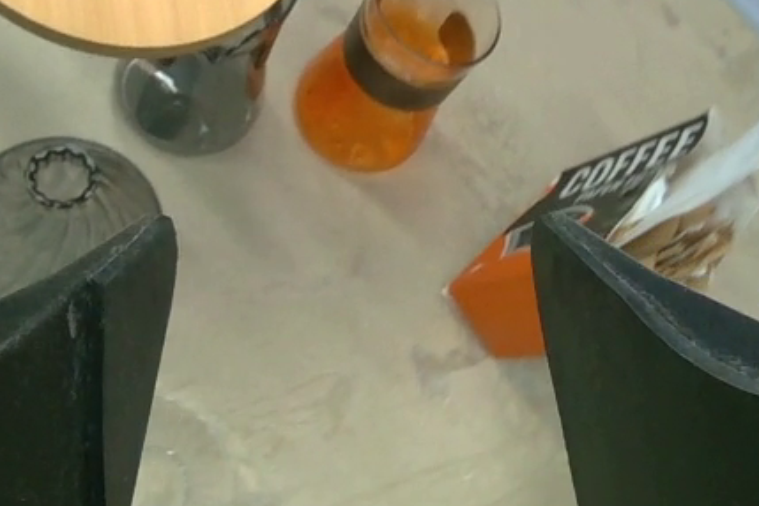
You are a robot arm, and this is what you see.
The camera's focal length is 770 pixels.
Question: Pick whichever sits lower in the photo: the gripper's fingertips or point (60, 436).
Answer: Point (60, 436).

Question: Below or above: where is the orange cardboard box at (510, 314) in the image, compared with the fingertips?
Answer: Below.

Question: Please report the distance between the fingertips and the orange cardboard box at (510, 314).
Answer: About 30.4 centimetres.

